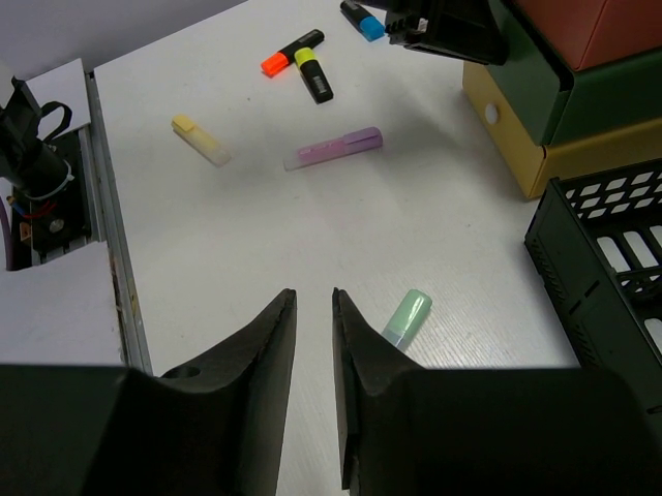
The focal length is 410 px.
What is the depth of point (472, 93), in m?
0.469
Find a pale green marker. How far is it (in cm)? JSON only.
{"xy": [410, 315], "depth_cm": 35.4}
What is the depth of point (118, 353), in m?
0.400
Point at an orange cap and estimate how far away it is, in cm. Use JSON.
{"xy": [276, 62], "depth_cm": 57.5}
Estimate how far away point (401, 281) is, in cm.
39.0
